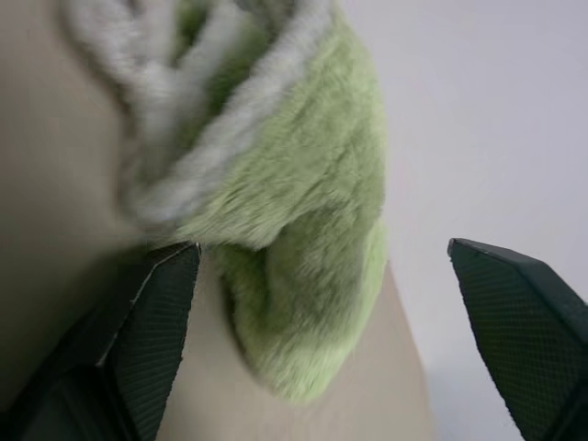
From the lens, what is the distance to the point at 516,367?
0.237 feet

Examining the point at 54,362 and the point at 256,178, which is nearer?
the point at 54,362

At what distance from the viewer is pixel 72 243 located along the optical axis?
7.5 cm

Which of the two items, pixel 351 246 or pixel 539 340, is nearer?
pixel 539 340

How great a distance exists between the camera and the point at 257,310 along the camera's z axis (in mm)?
119

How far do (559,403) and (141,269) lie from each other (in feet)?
0.259

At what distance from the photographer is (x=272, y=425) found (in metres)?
0.124

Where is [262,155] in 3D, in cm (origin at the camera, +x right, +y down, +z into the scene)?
(-0.7, -1.5, 8.1)

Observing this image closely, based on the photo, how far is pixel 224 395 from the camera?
4.10 inches

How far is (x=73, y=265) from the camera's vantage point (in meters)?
0.075

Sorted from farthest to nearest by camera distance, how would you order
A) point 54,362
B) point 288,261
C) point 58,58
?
point 288,261, point 58,58, point 54,362

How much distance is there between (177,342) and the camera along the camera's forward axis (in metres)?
0.083

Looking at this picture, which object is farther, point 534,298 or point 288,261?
point 288,261

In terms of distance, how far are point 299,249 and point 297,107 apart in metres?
0.041

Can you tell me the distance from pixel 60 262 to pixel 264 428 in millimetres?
85

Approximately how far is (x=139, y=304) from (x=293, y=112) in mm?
51

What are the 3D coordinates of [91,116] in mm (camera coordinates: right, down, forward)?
(-46, -24, 81)

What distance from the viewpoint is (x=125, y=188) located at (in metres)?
0.084

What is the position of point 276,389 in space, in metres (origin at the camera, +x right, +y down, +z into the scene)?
(-0.007, 0.060, 0.129)

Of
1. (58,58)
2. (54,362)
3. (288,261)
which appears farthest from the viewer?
(288,261)

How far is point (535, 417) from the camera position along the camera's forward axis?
67 mm

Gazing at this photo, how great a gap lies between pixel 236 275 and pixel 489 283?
2.76 inches

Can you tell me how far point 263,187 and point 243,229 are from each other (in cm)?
1.2
